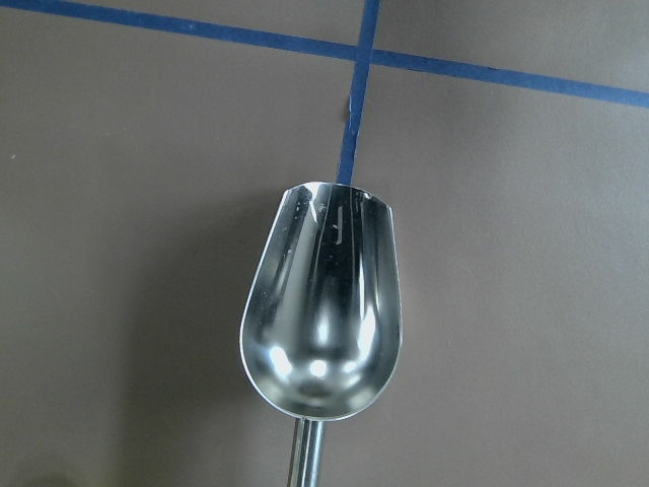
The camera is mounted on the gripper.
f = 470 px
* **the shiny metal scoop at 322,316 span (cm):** 14.6
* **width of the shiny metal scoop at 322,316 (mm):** 98
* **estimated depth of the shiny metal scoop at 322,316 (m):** 0.292
